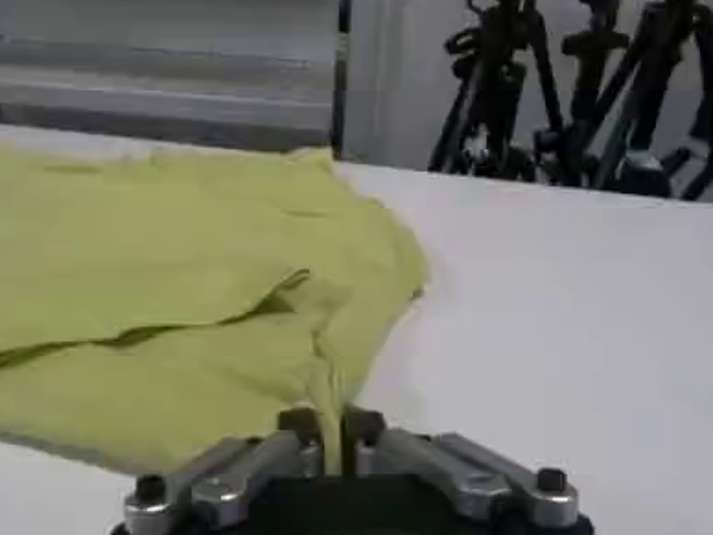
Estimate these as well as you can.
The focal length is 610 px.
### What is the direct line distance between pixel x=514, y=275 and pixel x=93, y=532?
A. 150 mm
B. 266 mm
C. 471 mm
B

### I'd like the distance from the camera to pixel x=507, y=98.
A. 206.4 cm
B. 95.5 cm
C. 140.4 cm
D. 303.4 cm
B

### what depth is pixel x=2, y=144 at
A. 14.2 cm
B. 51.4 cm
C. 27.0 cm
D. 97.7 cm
B

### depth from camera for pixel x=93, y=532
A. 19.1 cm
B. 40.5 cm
A

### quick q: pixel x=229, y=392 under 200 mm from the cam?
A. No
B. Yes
A

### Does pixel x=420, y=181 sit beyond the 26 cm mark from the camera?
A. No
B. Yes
B

